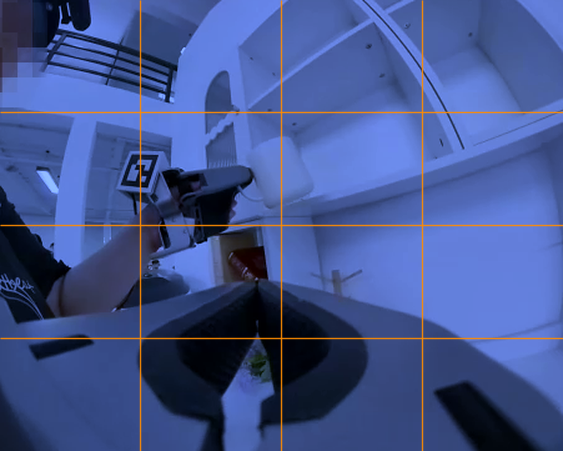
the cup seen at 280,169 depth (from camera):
274 millimeters
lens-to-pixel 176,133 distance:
1477 millimeters
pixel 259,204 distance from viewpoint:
447 millimeters
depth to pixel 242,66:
479 millimeters
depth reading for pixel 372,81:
412 millimeters
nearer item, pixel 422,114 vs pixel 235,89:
pixel 422,114
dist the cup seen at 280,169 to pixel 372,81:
428 millimeters
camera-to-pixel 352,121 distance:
514 millimeters
